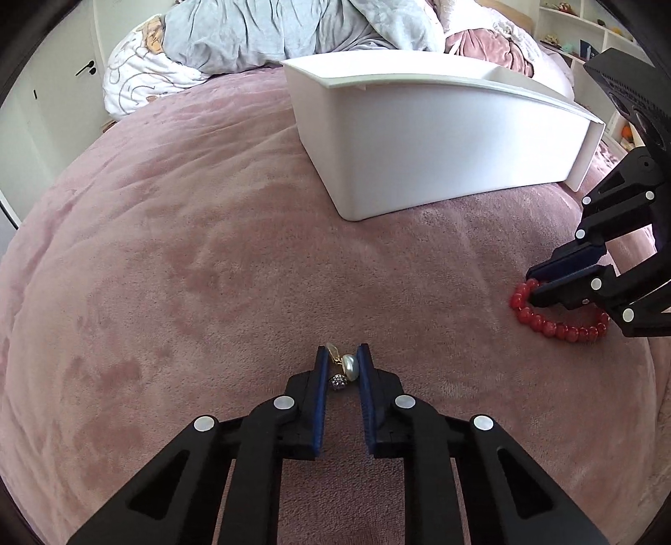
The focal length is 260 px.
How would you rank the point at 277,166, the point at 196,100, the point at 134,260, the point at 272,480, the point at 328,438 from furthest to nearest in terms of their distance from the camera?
1. the point at 196,100
2. the point at 277,166
3. the point at 134,260
4. the point at 328,438
5. the point at 272,480

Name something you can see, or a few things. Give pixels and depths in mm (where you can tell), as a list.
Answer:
- bracelet [558,328]
- white plastic bin [439,138]: 123 mm
- pearl earring [347,366]: 109 mm

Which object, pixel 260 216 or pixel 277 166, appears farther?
pixel 277 166

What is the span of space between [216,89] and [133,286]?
23.16 inches

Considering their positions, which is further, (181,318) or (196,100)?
(196,100)

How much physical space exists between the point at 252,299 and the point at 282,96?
1.386ft

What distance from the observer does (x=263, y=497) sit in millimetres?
42

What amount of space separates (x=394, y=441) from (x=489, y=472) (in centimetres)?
3.0

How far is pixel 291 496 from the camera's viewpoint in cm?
8.3

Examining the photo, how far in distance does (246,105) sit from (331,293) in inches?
16.64

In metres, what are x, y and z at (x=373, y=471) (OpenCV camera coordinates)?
(0.015, 0.078, 0.090)

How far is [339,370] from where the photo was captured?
112 millimetres

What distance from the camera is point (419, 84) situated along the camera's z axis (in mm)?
88

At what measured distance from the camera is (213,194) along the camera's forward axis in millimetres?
191

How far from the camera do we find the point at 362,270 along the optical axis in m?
0.143

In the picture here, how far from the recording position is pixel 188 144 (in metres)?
0.266

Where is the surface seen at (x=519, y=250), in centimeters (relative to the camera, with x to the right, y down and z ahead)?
(12.5, -2.7, 14.4)

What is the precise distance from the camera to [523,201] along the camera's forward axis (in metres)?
0.168
